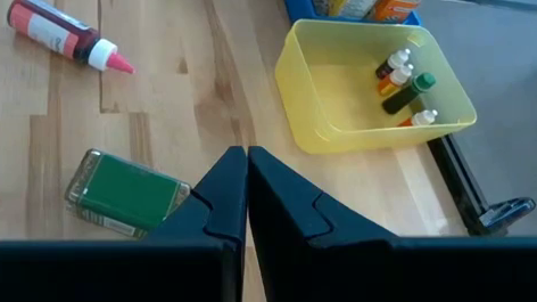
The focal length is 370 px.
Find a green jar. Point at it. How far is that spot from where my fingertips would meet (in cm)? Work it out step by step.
Where the fingertips would meet: pixel (254, 167), depth ≈ 10.9 cm
Green jar: pixel (127, 195), depth ≈ 26.1 cm
Ahead = object depth − fingertip depth = 26.1 − 10.9 = 15.2 cm
Right of the fingertips ≈ -7.4 cm
Down from the fingertips ≈ 4.6 cm
Straight-line distance = √(ahead² + right² + down²) = √(15.2² + (-7.4)² + 4.6²) = 17.5 cm
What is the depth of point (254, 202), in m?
0.091
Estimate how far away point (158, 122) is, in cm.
34.4
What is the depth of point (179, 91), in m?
0.366
